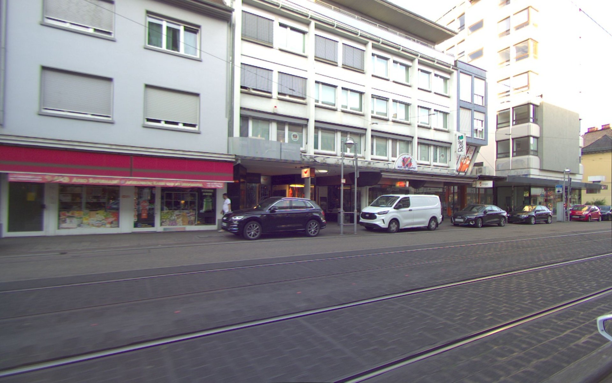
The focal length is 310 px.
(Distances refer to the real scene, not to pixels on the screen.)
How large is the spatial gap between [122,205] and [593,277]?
15.5 m

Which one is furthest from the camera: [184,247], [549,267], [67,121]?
[67,121]

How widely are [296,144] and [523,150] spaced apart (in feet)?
108

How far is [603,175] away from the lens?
45.7m

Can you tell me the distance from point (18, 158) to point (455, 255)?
14300 millimetres

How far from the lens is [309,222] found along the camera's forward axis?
13.8m

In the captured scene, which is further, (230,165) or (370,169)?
(370,169)

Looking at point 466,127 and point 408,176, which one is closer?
point 408,176

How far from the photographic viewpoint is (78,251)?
906 cm

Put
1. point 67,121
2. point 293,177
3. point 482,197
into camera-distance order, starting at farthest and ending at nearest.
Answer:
point 482,197, point 293,177, point 67,121

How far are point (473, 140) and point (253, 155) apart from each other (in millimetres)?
20924

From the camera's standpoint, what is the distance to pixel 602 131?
5669 cm

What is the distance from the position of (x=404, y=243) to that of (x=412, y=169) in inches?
454

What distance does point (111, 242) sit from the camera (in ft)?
35.1

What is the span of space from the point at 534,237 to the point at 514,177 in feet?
59.1

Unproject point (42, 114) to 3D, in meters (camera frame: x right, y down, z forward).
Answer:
(-10.39, -2.98, 12.25)

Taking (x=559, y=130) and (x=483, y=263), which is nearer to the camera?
(x=483, y=263)

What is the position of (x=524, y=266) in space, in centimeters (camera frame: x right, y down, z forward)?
(471, 153, 685)

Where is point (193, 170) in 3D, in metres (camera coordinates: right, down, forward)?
(-5.01, -0.96, 13.70)

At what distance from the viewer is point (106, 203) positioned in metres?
13.3

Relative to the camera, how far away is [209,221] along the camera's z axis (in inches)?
613

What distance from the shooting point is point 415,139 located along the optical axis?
23.8m

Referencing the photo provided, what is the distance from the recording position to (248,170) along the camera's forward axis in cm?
2104
